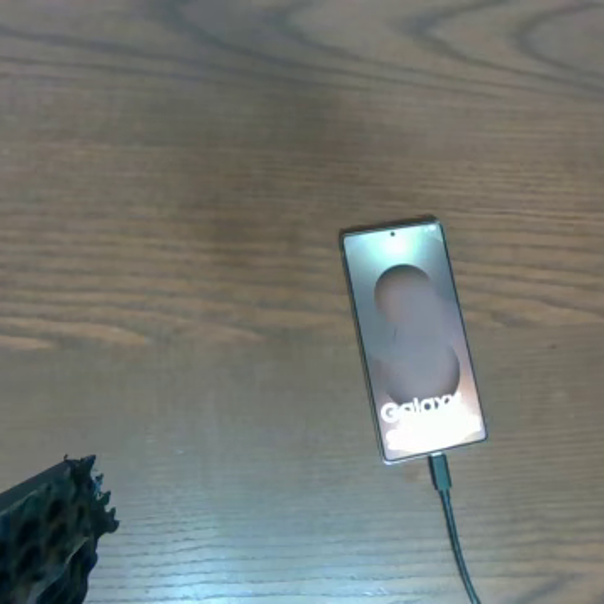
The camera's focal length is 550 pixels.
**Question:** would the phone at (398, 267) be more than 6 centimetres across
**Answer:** Yes

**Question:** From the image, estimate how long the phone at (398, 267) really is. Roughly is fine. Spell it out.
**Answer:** Sixteen centimetres

